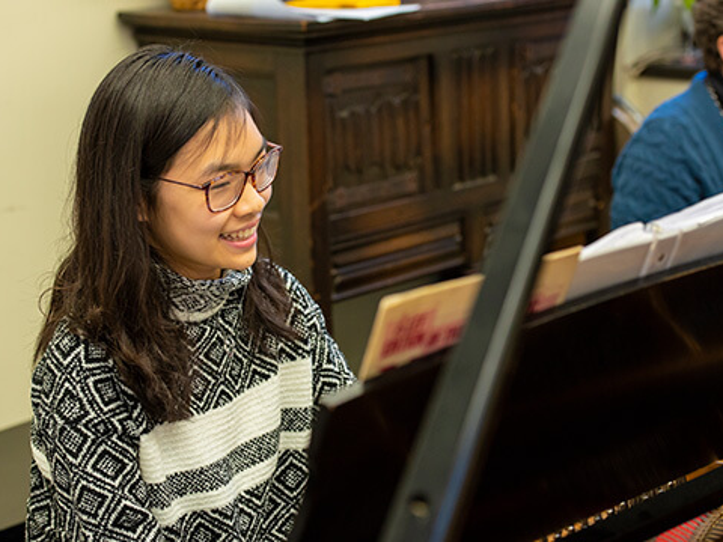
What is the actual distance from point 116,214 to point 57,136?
184 centimetres

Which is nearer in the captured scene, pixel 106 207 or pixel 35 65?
pixel 106 207

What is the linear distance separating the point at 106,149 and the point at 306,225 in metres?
1.66

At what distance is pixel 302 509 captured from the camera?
1159 mm

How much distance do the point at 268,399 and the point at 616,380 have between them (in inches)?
21.2

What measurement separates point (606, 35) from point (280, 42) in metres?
2.57

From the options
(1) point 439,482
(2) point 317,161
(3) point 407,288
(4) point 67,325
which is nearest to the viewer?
(1) point 439,482

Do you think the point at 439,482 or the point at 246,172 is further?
the point at 246,172

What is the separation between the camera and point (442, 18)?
346 centimetres

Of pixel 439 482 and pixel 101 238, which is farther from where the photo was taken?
pixel 101 238

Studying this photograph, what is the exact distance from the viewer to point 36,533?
1741 millimetres

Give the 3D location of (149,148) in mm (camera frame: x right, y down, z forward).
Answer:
(-288, -167, 1626)

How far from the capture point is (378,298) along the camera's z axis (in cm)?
408

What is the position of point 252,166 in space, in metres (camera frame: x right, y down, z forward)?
(-0.15, -0.15, 1.67)

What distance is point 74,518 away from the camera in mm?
1594

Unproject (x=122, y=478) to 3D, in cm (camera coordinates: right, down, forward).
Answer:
(-31, 27, 157)

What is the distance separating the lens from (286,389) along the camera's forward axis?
71.1 inches

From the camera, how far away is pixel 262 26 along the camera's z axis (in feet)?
10.4

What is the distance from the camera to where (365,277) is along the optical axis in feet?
11.3

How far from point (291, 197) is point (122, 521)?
1.80 metres

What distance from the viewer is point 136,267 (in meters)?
1.62

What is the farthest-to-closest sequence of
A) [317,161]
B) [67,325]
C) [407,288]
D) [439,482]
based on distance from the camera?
[407,288], [317,161], [67,325], [439,482]

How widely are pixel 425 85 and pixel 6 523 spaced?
5.52 feet
